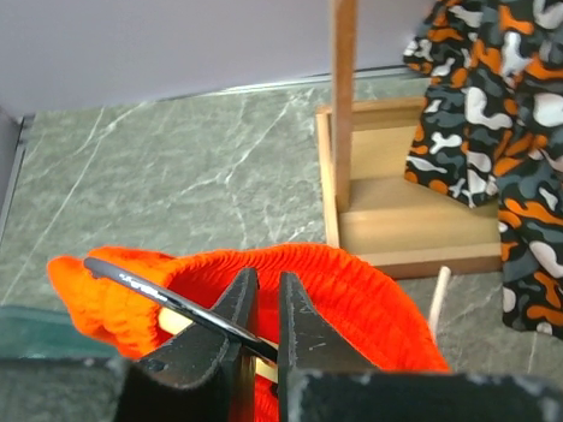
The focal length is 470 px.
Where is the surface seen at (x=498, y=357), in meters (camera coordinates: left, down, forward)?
(-0.246, 0.166, 0.520)

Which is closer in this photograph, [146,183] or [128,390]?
[128,390]

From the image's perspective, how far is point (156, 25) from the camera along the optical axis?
2.121 ft

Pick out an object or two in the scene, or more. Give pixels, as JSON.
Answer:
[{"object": "gathered waistband", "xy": [372, 289]}, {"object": "tan wooden hanger", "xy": [181, 321]}]

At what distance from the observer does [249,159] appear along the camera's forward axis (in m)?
0.68

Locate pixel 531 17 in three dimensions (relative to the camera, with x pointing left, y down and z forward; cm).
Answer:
(-22.6, -17.5, 42.3)

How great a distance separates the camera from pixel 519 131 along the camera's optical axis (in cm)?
52.7

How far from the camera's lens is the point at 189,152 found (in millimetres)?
699

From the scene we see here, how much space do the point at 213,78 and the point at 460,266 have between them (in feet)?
1.50

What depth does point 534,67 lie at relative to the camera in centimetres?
38.4

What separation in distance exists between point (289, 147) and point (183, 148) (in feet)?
0.52

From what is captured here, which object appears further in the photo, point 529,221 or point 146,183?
point 146,183

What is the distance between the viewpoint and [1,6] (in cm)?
60.3

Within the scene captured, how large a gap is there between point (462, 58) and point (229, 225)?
403mm

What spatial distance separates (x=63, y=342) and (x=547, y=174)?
1.949 ft

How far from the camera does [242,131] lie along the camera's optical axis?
0.71 meters

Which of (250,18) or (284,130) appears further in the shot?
(284,130)

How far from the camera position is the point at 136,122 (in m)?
0.74
